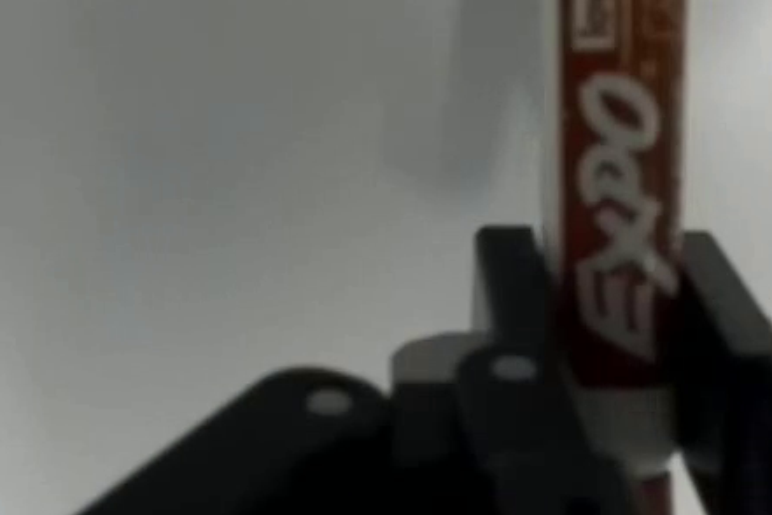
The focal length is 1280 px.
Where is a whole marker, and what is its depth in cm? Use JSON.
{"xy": [617, 289], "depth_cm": 15.1}
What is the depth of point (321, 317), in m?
0.24
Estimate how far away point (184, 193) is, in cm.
23.0
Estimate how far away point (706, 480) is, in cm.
14.6
